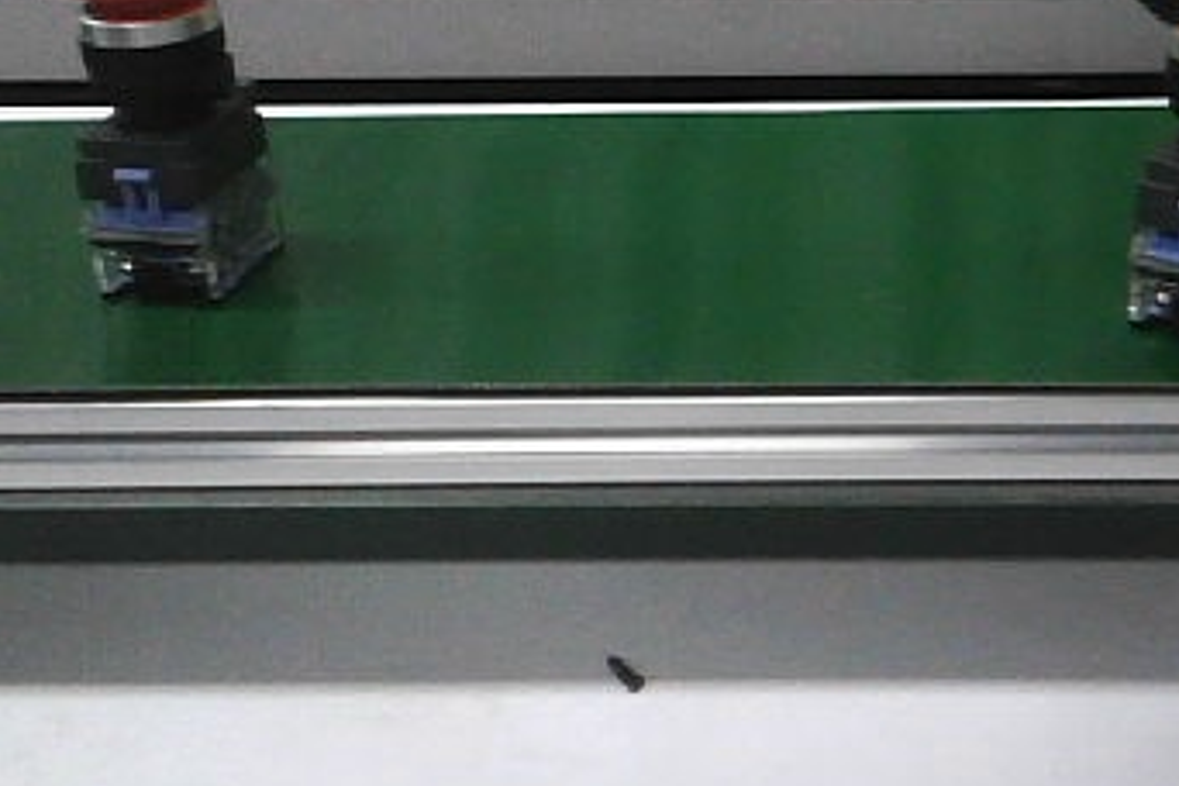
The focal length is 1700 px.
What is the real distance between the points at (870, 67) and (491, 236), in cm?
31.3
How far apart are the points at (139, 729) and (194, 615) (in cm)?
3.7
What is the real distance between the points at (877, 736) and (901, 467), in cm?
5.5
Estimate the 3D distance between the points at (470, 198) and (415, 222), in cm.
1.9
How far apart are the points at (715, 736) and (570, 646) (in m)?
0.043
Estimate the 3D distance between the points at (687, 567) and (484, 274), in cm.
8.3
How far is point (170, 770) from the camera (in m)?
0.339
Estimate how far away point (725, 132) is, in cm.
46.2
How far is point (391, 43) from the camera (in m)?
0.690
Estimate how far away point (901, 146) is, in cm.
45.0
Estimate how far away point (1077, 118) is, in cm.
45.7
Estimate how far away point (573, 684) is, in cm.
36.1
